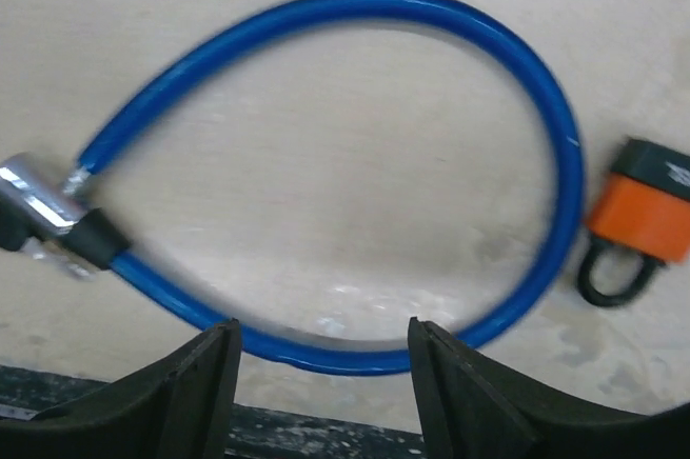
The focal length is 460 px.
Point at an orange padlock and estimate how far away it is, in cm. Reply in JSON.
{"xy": [669, 191], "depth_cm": 18.1}
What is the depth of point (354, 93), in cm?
20.3
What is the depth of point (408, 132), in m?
0.205
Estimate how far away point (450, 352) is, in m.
0.111
